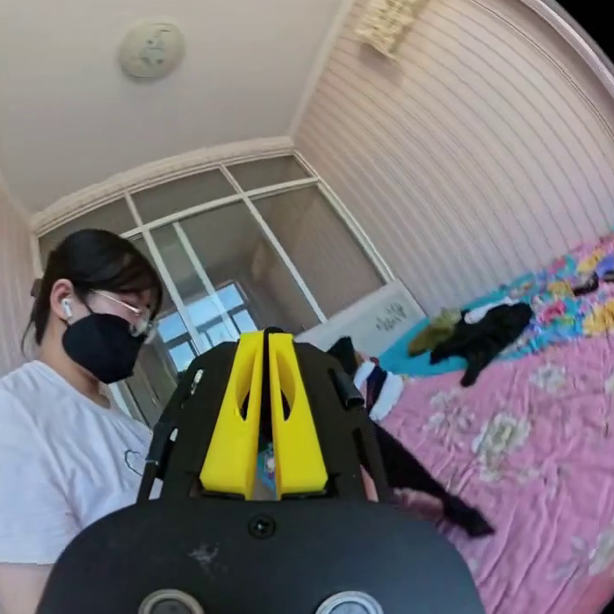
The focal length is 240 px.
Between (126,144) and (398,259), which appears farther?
(398,259)

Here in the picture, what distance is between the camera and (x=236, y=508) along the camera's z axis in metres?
0.04

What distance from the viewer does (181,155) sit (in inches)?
75.51

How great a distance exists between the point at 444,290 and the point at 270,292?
61.61 inches

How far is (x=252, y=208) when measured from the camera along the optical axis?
213.0cm

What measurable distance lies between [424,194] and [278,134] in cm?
170.3

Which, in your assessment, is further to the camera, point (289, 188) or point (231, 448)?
point (289, 188)

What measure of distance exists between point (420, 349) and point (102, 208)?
2759 millimetres

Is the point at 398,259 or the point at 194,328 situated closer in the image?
the point at 194,328

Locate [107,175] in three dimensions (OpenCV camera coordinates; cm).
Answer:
(-166.3, -123.1, 152.3)

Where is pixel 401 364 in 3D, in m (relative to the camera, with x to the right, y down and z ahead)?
(0.642, 0.362, 1.568)

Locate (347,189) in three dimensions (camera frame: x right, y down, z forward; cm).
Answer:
(45.0, -122.1, 243.7)

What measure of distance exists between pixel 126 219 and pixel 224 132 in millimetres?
1241

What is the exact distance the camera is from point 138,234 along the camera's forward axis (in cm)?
164.5

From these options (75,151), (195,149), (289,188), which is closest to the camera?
(75,151)

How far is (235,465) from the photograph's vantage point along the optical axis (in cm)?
5.6

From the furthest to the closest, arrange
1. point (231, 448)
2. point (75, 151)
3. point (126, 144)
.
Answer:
point (126, 144), point (75, 151), point (231, 448)

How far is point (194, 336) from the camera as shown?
1592 mm

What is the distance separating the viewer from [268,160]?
2.50 metres

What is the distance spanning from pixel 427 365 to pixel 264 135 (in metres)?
2.66

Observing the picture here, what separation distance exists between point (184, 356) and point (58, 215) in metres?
1.69

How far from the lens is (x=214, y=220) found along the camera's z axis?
199.7 cm

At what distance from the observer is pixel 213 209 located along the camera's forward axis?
2.01 meters
